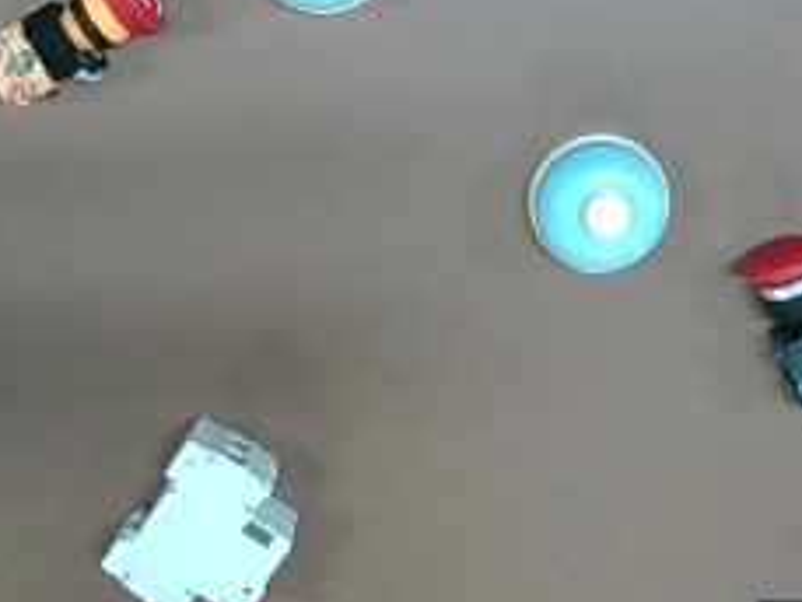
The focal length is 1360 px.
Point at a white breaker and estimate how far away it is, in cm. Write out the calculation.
Location: (204, 523)
Edge pixels: (156, 493), (276, 573)
Span in pixels = √((276 - 156)² + (573 - 493)²) = 144 px
Real span ≈ 6.4 cm
Depth = focal length · real span / span in pixels = 1360 · 6.4 / 144 = 60.4 cm
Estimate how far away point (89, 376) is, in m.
0.634
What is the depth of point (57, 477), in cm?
64.0
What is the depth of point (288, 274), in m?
0.630
